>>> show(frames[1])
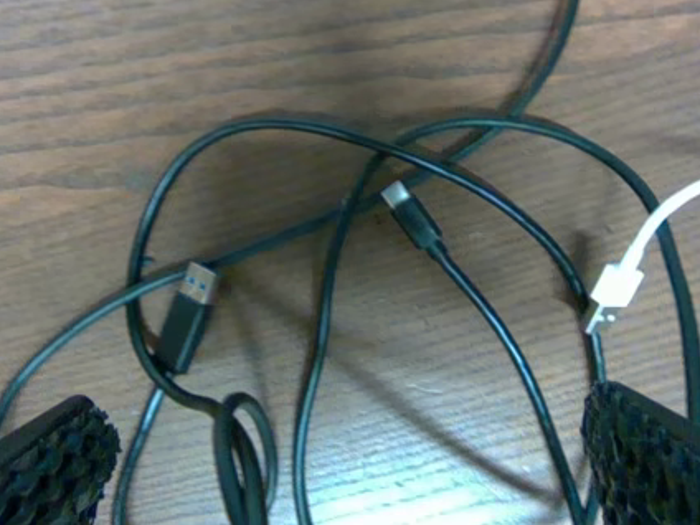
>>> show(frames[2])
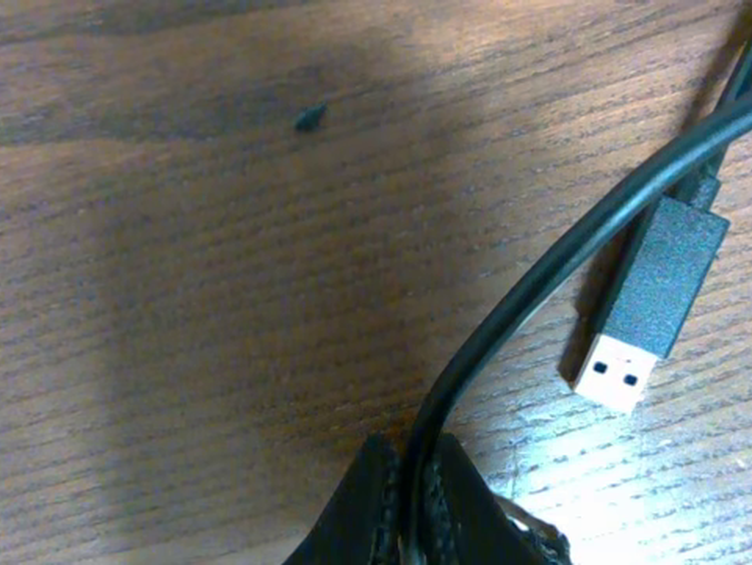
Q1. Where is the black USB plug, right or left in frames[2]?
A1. right

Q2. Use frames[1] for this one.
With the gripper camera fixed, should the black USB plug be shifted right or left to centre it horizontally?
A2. right

